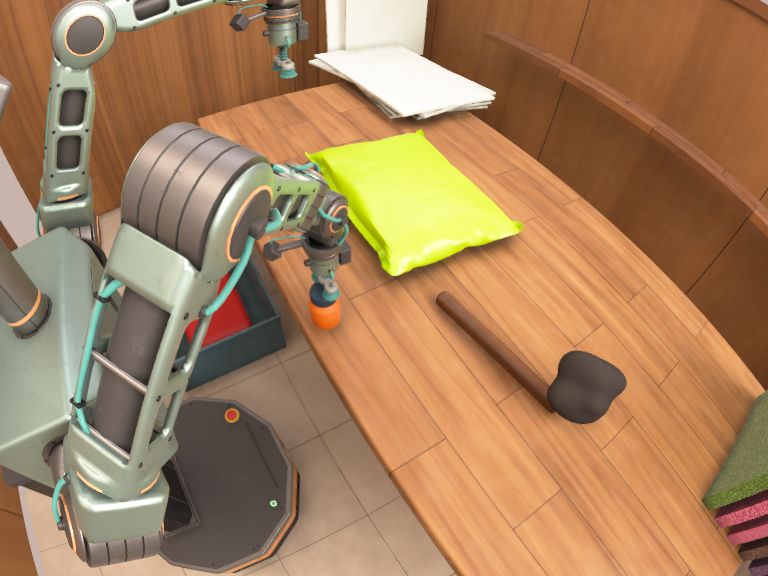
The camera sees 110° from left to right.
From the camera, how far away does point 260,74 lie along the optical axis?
6.592 ft

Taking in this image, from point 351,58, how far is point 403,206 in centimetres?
106.2

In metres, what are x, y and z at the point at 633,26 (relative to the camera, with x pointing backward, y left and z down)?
(-1.004, -0.885, -0.927)

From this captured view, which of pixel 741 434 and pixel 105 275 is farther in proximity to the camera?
pixel 741 434

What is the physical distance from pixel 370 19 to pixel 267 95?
0.87 m

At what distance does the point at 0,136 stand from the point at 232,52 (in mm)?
1380

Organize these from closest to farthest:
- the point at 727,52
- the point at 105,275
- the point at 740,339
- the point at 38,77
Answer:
the point at 105,275 < the point at 727,52 < the point at 740,339 < the point at 38,77

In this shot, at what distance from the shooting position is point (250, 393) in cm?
144.9

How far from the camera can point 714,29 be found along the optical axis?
2.478ft

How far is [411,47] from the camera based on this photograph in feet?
5.80

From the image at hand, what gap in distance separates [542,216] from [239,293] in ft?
4.30

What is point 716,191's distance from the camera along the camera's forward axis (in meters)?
1.01

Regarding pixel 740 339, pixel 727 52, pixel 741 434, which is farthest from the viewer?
pixel 740 339

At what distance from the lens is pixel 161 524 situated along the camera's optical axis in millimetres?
311

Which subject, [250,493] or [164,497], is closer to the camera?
[164,497]

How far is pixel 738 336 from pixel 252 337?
1860 millimetres

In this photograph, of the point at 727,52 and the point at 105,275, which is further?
the point at 727,52

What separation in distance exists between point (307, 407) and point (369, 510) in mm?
449

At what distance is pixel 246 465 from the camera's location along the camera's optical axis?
1045 mm

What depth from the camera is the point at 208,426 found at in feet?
3.62

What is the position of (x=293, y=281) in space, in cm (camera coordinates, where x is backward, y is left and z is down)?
(-85.3, 19.7, -1.4)

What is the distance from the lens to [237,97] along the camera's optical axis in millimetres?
2038

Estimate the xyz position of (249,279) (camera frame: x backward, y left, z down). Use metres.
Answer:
(-1.781, 0.625, -0.039)
